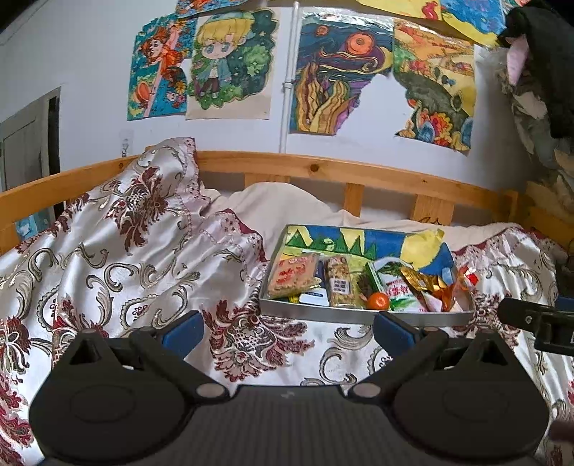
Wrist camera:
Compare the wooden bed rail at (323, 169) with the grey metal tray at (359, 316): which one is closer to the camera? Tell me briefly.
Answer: That would be the grey metal tray.
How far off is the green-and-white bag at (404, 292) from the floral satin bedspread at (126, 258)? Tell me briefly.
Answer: roughly 46.5 cm
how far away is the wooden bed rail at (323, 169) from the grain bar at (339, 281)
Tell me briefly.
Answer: My estimate is 32.8 cm.
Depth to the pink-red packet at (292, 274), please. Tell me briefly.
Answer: It's about 42.8 cm away.
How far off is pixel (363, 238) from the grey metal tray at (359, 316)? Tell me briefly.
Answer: I get 24.0 cm.
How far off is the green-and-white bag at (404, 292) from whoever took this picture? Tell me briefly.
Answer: The camera is 41.1 cm from the green-and-white bag at (404, 292).
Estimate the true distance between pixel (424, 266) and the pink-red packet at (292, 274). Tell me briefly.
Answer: They're about 28.7 cm apart.
